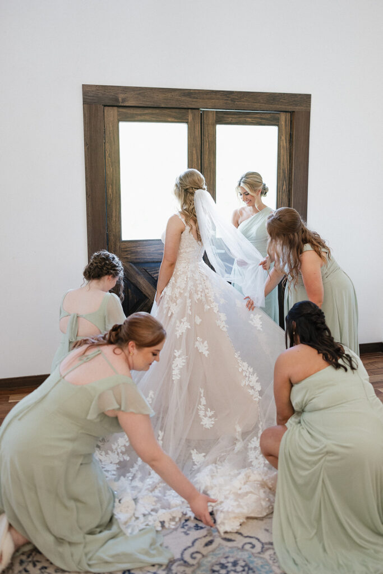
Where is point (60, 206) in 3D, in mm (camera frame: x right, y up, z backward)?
(-987, 610, -3758)

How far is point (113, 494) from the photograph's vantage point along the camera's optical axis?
7.20ft

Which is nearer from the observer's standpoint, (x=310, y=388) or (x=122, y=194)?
(x=310, y=388)

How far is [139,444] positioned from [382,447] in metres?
0.89

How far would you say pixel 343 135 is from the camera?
14.3 ft

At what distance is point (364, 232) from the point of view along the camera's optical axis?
4.57 metres

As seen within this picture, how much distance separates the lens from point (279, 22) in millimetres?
4000

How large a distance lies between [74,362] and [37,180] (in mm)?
2179

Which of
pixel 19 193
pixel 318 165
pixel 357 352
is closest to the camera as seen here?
pixel 357 352

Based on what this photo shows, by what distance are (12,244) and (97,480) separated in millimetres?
2242

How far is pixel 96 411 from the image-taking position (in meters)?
1.81

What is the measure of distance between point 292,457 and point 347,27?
375 cm

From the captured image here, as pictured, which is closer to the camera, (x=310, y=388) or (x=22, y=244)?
(x=310, y=388)

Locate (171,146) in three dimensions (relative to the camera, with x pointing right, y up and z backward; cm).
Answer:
(-15, 110, -392)

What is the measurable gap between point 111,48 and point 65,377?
274cm

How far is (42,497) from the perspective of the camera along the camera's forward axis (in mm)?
1802

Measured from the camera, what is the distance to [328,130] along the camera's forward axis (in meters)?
4.30

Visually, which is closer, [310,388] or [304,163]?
[310,388]

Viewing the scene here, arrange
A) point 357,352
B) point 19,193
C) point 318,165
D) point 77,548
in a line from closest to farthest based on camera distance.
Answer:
point 77,548
point 357,352
point 19,193
point 318,165

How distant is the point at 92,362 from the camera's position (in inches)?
74.2

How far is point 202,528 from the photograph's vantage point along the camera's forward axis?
208 centimetres

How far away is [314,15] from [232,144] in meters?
1.26

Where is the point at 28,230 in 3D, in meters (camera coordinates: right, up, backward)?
(-1.21, 0.42, -3.73)
